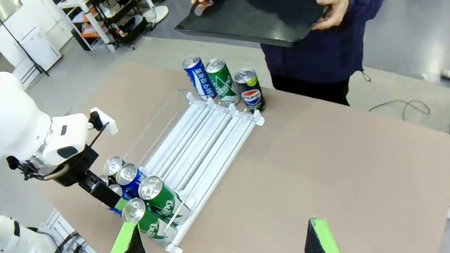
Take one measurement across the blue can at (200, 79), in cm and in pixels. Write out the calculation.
Real span ≈ 12.5 cm
Opposite edges: (188, 58), (211, 97)
Apparent span = √((211 - 188)² + (97 - 58)²) = 45 px
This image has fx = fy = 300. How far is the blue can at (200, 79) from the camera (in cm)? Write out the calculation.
Distance = focal length · real span / apparent span = 300 · 12.5 / 45 = 83.3 cm
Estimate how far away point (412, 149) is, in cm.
56.5
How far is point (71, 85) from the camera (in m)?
2.936
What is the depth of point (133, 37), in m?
2.909
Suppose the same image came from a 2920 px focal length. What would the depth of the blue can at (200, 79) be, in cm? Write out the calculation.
Distance = focal length · real span / apparent span = 2920 · 12.5 / 45 = 811.1 cm
